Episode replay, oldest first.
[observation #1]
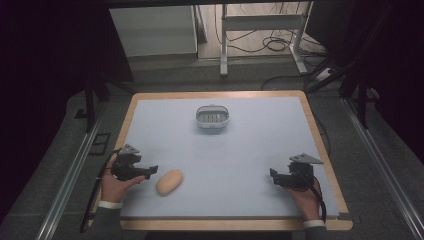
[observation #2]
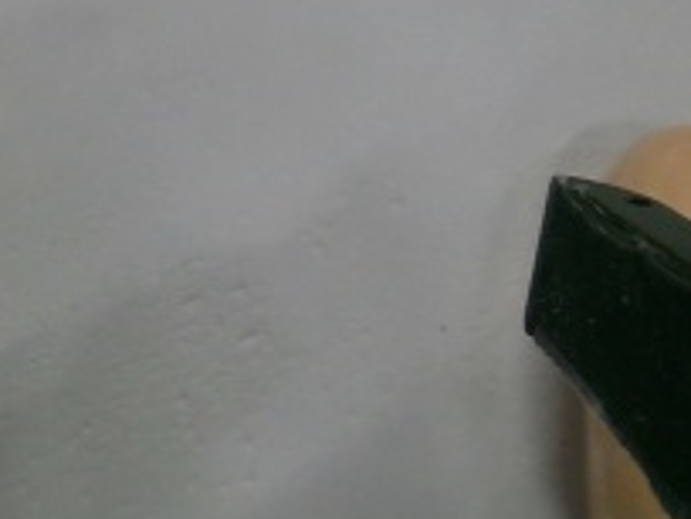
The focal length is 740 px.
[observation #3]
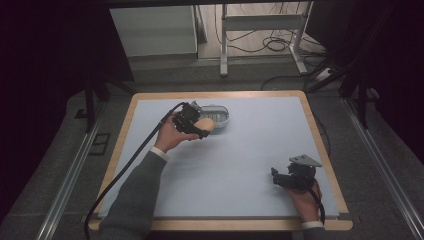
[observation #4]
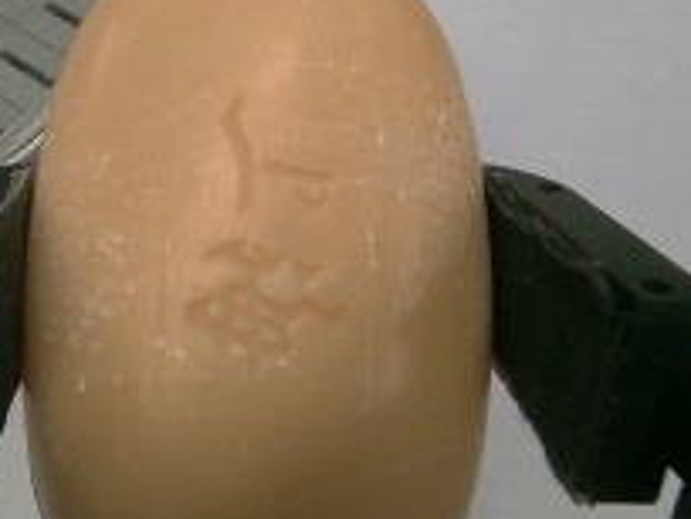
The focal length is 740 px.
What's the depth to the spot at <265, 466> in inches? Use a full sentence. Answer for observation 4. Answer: The estimated depth of the spot at <265, 466> from the camera is 2.9 inches.
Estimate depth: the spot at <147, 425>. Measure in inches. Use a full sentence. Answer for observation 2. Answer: The z-distance from the camera to the spot at <147, 425> is 4.8 inches.
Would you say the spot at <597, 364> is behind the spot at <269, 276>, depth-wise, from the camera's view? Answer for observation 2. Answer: no
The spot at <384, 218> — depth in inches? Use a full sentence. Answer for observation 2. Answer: The z-distance from the camera to the spot at <384, 218> is 5.9 inches.
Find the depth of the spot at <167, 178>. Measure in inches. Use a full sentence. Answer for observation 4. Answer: The estimated depth of the spot at <167, 178> from the camera is 3.0 inches.
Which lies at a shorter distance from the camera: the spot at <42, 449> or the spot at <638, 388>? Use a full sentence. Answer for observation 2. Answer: Between the spot at <42, 449> and the spot at <638, 388>, the one more in the foreground is the spot at <638, 388>.
